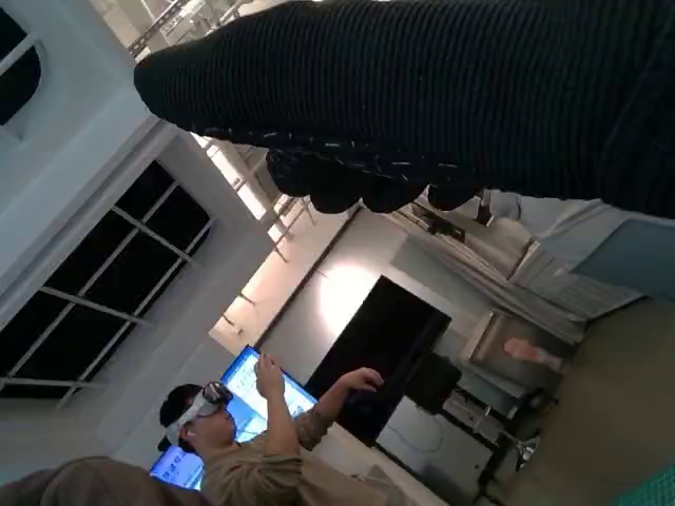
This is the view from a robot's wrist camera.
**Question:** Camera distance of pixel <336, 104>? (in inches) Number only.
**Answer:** 2.7

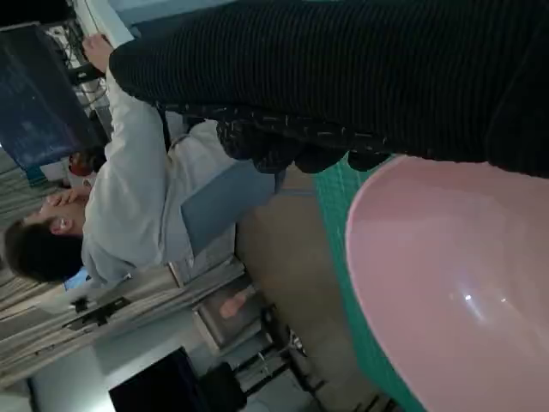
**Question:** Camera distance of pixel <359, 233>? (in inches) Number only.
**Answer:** 9.1

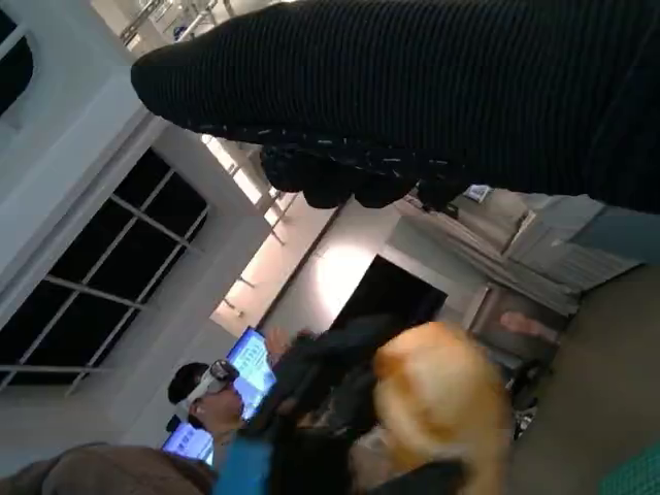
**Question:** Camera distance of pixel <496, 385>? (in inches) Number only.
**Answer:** 6.6

